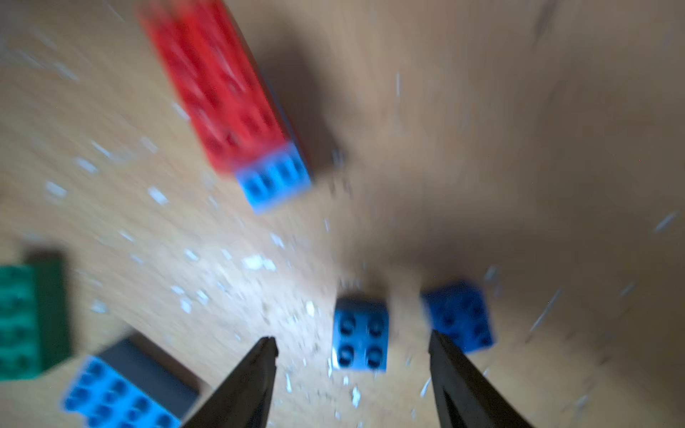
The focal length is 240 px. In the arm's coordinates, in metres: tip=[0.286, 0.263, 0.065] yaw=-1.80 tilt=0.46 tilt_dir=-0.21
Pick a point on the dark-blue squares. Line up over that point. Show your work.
Dark-blue squares: at (359, 335)
Spot straight below the gripper: (346, 305)
Gap right in the picture ≈ 0.007 m
Gap up in the picture ≈ -0.014 m
Picture right, in the arm's axes = (cos(yaw), sin(yaw)) = (cos(-1.80), sin(-1.80)) = (-0.227, -0.974)
Picture up, in the arm's axes = (-sin(yaw), cos(yaw)) = (0.974, -0.227)
Move = gap right · picture right + gap up · picture up = 0.007 · (-0.227, -0.974) + (-0.014) · (0.974, -0.227) = (-0.015, -0.004) m
Target = tip + move = (0.286, 0.263) + (-0.015, -0.004) = (0.271, 0.259) m
Distance to move = √((-0.015)² + (-0.004)²) = 0.016 m
Lined up to begin with (within 0.02 m)? 0.016 < 0.02, so yes
